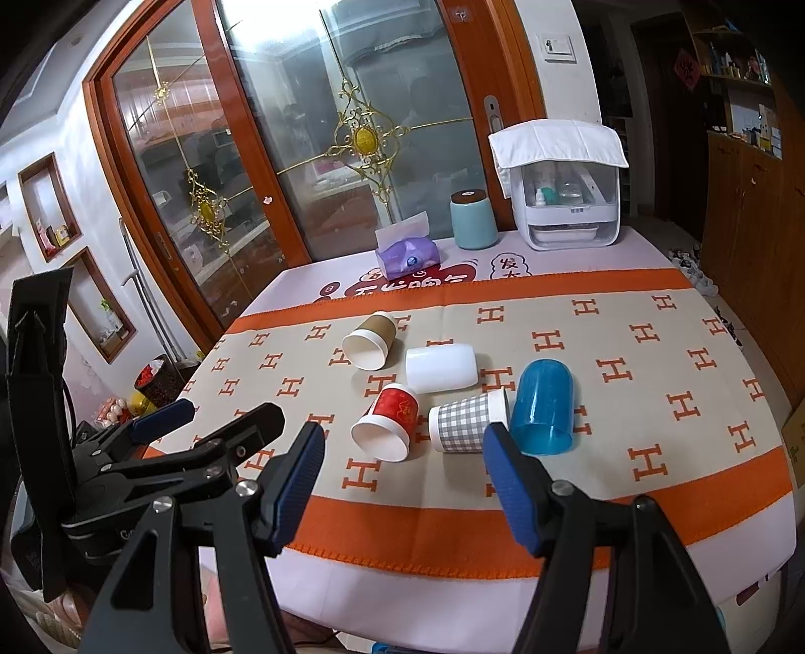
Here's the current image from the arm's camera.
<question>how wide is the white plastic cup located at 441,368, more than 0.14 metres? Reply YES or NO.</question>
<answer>NO.</answer>
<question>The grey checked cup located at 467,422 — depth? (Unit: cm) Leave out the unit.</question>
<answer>30.9</answer>
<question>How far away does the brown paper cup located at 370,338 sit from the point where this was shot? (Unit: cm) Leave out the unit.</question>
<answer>45.6</answer>
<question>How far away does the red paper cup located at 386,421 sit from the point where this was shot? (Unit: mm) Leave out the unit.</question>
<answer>332</answer>
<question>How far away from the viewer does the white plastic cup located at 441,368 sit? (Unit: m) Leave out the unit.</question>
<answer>0.394</answer>
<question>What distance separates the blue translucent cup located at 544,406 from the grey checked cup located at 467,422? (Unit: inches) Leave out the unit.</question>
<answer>3.3</answer>
